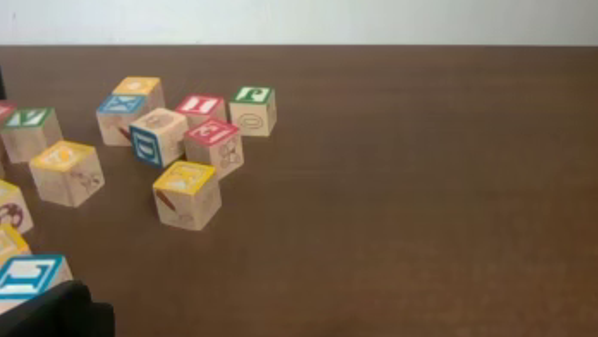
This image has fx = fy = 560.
For this photo, is the spot at pixel column 100, row 298 or the spot at pixel column 90, row 155 closer to the camera?
=> spot at pixel column 100, row 298
Range to the spot at pixel column 518, row 246? Give it in m.
=> 0.343
How far away does the spot at pixel column 48, row 124 sit from the point where this was shot? Give it in m.
=> 0.448
Please tell me the depth of the spot at pixel column 225, row 220 as seen from the camera. Give it in m.
=> 0.383
Camera-to-spot at pixel column 189, row 155 range? Give it in m.
=> 0.419
How much distance separates the camera from the spot at pixel column 373, row 104? Give it in m.
=> 0.505
